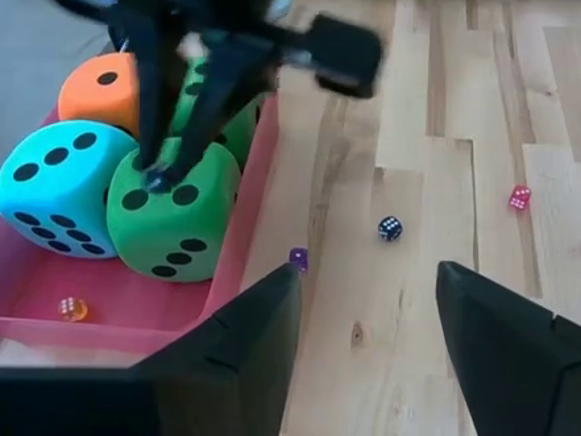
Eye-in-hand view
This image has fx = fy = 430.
The lateral shift required before the jaws line up with the tiny orange die at x=71, y=307 is 198 millimetres left.
According to the wrist camera, the tiny orange die at x=71, y=307 sits relative to the claw's center line at 118 millimetres down.
The side of the gripper that the teal die at x=50, y=187 is on is the left.
Ignoring sideways offset, the tiny orange die at x=71, y=307 is ahead of the fingertips along the approach axis by 162 millimetres.
